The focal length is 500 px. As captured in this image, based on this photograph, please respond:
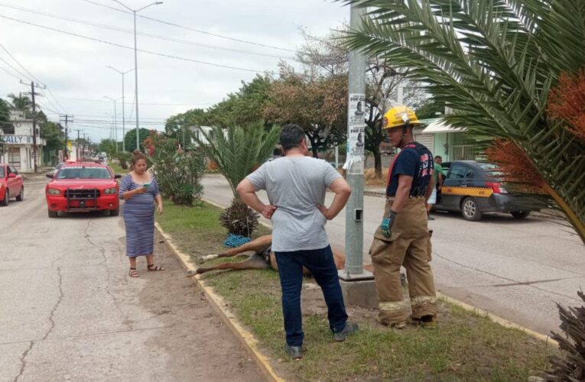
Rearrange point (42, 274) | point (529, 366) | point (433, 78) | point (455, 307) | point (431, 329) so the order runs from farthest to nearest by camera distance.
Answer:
point (42, 274), point (455, 307), point (431, 329), point (529, 366), point (433, 78)

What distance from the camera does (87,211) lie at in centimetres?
1466

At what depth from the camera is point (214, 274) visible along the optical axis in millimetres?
6941

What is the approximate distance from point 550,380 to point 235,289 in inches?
157

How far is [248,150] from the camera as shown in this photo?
9.38m

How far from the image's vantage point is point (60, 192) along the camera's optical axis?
14078mm

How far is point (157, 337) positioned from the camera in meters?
5.01

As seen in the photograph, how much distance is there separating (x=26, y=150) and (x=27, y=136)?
1.98 meters

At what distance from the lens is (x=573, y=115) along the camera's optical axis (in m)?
2.27

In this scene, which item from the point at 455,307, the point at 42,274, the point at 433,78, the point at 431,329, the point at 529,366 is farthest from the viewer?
the point at 42,274

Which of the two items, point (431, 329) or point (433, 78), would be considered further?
point (431, 329)

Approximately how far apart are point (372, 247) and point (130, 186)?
4204mm

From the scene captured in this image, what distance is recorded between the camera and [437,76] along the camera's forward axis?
2.76 metres

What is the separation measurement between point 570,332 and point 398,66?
172 centimetres

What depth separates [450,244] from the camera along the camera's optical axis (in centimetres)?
990

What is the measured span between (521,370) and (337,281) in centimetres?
149

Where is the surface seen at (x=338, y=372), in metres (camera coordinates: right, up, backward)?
(0.33, -1.31, -3.62)

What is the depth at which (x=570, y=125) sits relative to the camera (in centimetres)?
240

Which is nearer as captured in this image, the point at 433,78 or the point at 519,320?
the point at 433,78

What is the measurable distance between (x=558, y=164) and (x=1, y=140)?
54123 millimetres

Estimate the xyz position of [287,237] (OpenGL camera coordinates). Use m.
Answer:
(-0.04, -0.37, -3.95)

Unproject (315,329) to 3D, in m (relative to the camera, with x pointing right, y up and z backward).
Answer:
(0.21, -1.25, -4.54)

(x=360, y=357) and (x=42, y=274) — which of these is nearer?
(x=360, y=357)
